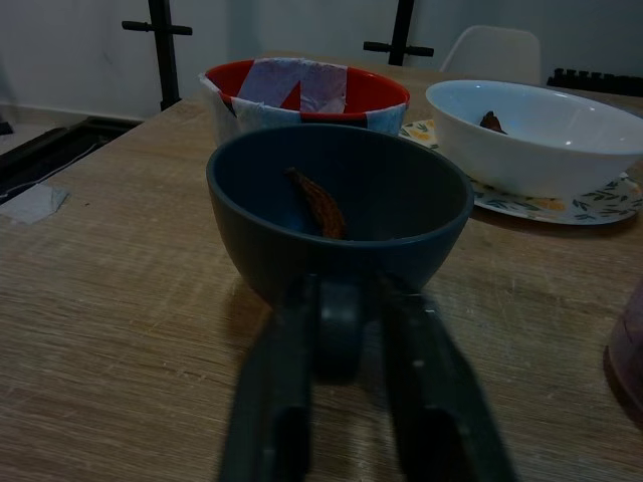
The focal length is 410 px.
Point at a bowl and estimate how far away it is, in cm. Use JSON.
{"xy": [275, 246], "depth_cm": 10.9}
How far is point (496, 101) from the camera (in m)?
0.34
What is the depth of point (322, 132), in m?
0.18
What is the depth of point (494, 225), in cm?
26.2
